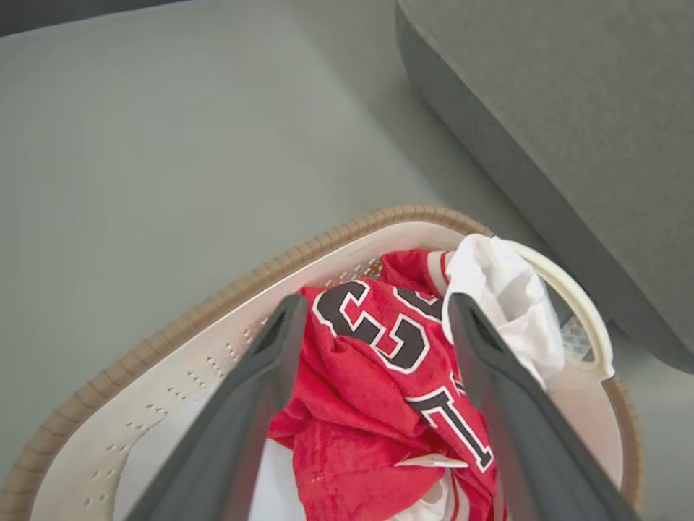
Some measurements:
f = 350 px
As far as I can tell, the spot at column 369, row 85 is 19 in from the camera.
The range from the camera to the clothing at column 353, row 391 is 6 in.
Taking depth into account, the basket at column 123, row 369 and the spot at column 236, row 103 are 14 in apart.
In this image, the spot at column 449, row 181 is behind the basket at column 123, row 369 by roughly 11 in.
The spot at column 596, row 86 is at a depth of 10 in.
Taking depth into account, the clothing at column 353, row 391 and the spot at column 596, row 86 are 11 in apart.
Relative to the camera, the spot at column 348, row 92 sits at a depth of 19 in.
The depth gap between the spot at column 607, row 297 and the farther spot at column 236, row 103 is 3 in.
